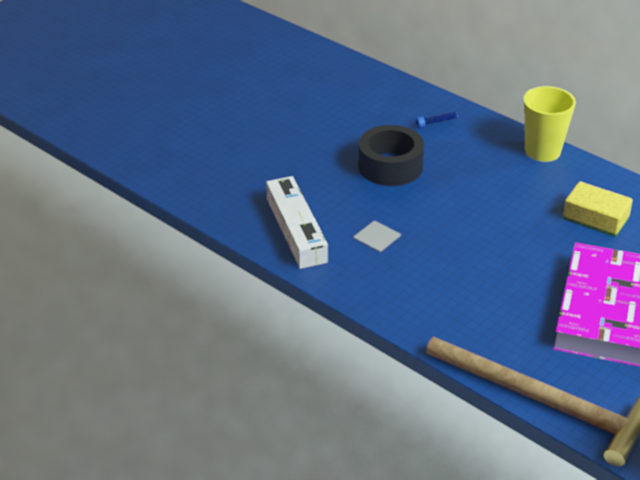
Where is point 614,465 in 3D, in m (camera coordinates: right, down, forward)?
(0.369, 0.283, 1.515)

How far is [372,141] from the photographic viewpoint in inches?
78.96

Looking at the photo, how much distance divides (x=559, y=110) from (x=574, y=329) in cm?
49.8

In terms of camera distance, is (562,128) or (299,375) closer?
(562,128)

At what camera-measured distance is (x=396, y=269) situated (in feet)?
5.936

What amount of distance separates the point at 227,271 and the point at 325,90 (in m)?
1.087

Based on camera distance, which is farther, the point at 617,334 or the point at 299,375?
the point at 299,375

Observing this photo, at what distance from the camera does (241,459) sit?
2695 millimetres

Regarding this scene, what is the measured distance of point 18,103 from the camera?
7.108 ft

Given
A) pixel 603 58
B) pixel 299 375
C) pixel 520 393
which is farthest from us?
pixel 299 375

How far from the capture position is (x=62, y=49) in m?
2.311

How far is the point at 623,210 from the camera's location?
6.077 feet

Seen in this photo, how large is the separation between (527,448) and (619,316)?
43.30 inches

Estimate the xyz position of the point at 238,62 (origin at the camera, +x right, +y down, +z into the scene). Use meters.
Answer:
(-0.153, -0.334, 2.270)

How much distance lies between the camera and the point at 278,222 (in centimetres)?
189.4

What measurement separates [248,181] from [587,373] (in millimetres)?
651

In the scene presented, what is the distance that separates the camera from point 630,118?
7.664 ft
